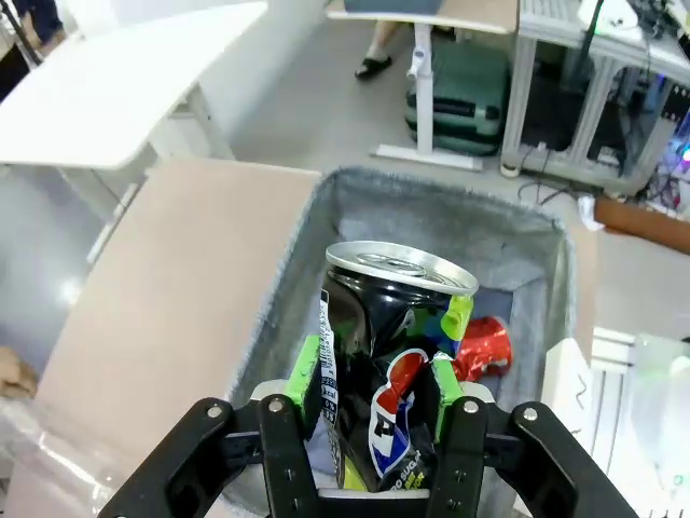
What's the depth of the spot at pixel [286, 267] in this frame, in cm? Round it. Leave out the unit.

30

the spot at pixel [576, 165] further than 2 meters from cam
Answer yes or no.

No

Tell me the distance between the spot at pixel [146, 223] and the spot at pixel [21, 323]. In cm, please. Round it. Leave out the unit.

160

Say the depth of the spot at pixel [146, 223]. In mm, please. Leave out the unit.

485

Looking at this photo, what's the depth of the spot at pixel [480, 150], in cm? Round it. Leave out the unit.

153

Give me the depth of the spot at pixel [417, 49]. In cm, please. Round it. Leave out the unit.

119

